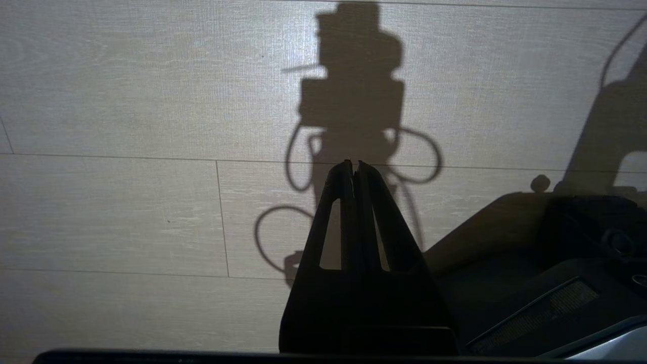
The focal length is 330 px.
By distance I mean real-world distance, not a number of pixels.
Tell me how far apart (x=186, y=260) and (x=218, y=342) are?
0.566ft

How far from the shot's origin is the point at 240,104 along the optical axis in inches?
16.54

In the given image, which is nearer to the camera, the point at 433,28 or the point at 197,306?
the point at 433,28

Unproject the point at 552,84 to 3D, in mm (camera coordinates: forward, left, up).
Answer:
(403, -283, 126)

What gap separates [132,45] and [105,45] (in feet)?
0.11

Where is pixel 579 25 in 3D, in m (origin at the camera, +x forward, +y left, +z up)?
(0.378, -0.297, 0.188)

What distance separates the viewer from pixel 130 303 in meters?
0.55

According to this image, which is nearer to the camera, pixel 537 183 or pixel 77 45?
pixel 77 45

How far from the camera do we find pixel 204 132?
435mm

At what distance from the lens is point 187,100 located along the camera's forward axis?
1.378 feet

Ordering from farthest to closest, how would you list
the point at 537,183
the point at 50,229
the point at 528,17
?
the point at 50,229
the point at 537,183
the point at 528,17

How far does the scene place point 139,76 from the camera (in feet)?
1.35

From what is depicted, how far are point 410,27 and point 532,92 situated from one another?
0.577 ft

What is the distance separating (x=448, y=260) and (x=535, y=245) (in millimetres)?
128

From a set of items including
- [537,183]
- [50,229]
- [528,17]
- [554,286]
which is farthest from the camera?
[50,229]

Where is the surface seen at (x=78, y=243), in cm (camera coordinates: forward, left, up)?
(50.8, 38.5, -8.9)

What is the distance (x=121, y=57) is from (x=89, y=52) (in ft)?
0.13

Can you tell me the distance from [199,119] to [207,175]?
7.7cm

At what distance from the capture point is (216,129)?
43.2cm

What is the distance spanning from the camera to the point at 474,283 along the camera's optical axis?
1.469ft

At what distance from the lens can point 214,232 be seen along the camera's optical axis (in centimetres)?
49.1

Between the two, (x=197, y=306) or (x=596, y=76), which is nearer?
(x=596, y=76)

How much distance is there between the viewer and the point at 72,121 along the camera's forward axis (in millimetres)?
435
